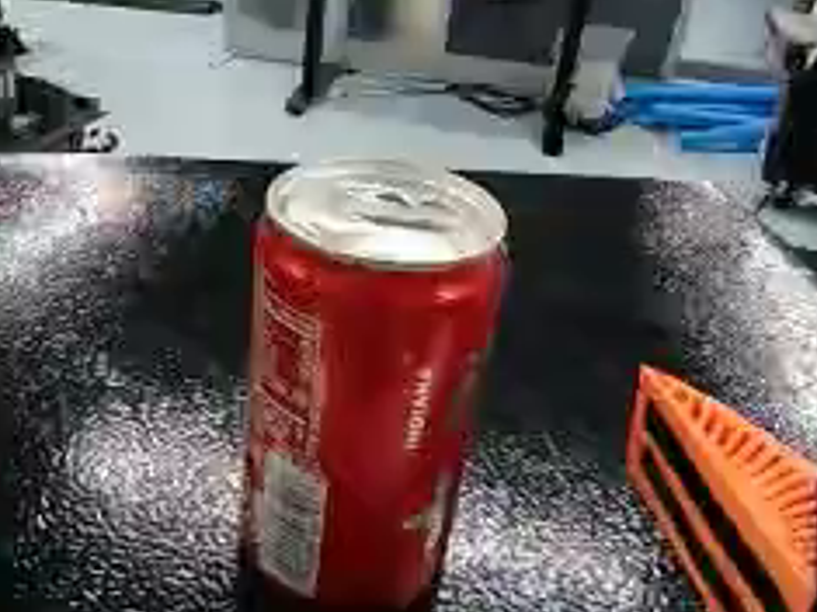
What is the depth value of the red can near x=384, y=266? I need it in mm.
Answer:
178
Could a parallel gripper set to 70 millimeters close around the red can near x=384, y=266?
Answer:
yes
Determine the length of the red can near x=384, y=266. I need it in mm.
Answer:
117
